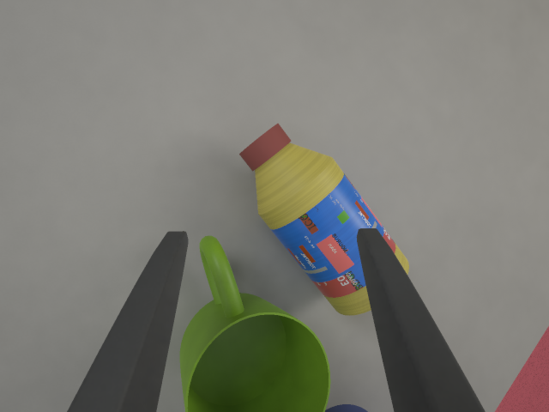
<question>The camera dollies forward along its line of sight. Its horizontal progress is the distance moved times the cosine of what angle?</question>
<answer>70 degrees.</answer>
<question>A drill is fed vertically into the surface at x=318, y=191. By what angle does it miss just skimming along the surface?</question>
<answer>84 degrees.</answer>
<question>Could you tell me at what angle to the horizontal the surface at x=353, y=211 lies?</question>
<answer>16 degrees.</answer>
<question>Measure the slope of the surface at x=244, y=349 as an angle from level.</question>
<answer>0 degrees.</answer>
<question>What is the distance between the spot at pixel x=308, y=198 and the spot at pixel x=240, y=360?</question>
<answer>4.6 inches.</answer>
